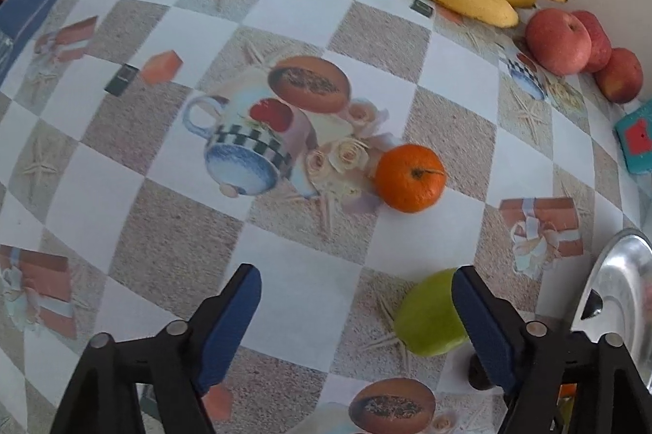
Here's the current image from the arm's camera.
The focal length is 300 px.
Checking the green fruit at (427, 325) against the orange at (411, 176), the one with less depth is the green fruit.
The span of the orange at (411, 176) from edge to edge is 3.6 centimeters.
